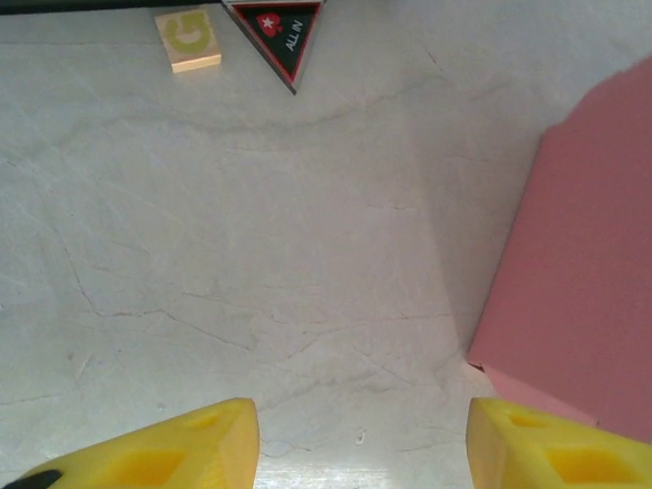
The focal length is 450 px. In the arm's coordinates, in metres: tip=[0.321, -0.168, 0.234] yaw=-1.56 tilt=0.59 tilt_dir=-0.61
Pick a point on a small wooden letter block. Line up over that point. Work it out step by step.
Small wooden letter block: pixel (189, 39)
Going straight down, the gripper lands at: (240, 311)
Offset right in the image: about -0.033 m
Offset up in the image: about 0.164 m
Image right, in the arm's axes = (cos(yaw), sin(yaw)) = (cos(-1.56), sin(-1.56)) = (0.011, -1.000)
Image up, in the arm's axes = (-sin(yaw), cos(yaw)) = (1.000, 0.011)
Move = offset right * image right + offset up * image up = -0.033 * (0.011, -1.000) + 0.164 * (1.000, 0.011) = (0.164, 0.035) m
Goal = tip + move = (0.321, -0.168) + (0.164, 0.035) = (0.485, -0.133) m
Distance to move = sqrt(0.164^2 + 0.035^2) = 0.168 m
Lined up before the move (within 0.02 m)? 0.168 >= 0.02, so no
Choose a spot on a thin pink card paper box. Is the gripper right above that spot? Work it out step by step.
Thin pink card paper box: pixel (583, 331)
Going straight down, the gripper lands at: (240, 311)
Offset right in the image: about 0.153 m
Offset up in the image: about -0.004 m
Image right, in the arm's axes = (cos(yaw), sin(yaw)) = (cos(-1.56), sin(-1.56)) = (0.011, -1.000)
Image up, in the arm's axes = (-sin(yaw), cos(yaw)) = (1.000, 0.011)
Move = offset right * image right + offset up * image up = 0.153 * (0.011, -1.000) + (-0.004) * (1.000, 0.011) = (-0.002, -0.153) m
Goal = tip + move = (0.321, -0.168) + (-0.002, -0.153) = (0.319, -0.321) m
Distance to move = sqrt((-0.002)^2 + (-0.153)^2) = 0.153 m
Lined up (within 0.02 m)? 0.153 >= 0.02, so no
